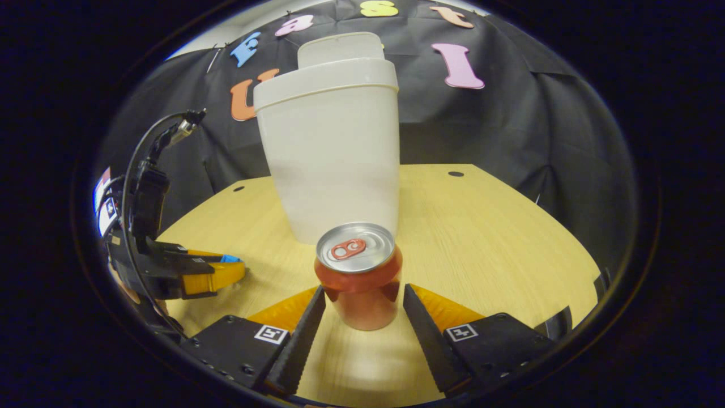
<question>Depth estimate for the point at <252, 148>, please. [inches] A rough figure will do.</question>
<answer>Roughly 29in.</answer>
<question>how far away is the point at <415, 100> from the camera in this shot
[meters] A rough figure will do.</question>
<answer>I'd say 0.55m.</answer>
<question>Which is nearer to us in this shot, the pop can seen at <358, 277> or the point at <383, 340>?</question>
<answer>The pop can seen at <358, 277>.</answer>
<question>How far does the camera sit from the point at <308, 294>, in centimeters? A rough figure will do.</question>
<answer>12cm from the camera.</answer>
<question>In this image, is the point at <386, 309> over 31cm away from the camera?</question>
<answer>No.</answer>
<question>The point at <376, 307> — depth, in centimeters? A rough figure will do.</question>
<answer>12cm or so.</answer>
